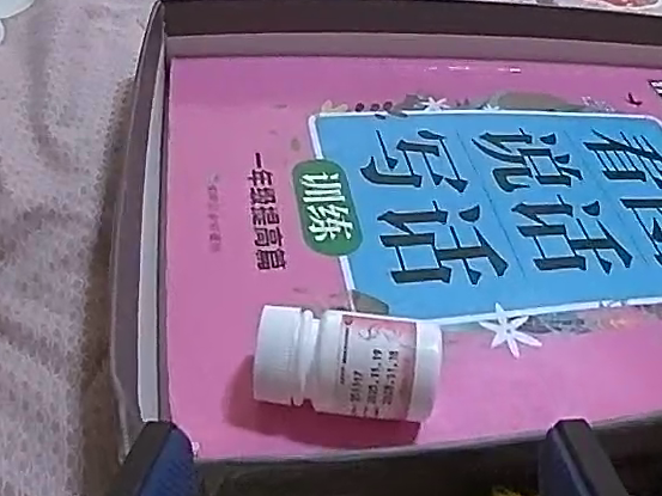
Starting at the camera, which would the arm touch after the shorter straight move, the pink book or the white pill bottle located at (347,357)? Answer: The white pill bottle
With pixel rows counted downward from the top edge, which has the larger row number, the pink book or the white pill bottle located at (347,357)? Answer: The white pill bottle
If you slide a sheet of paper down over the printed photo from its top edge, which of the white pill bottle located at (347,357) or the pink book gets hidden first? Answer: The pink book
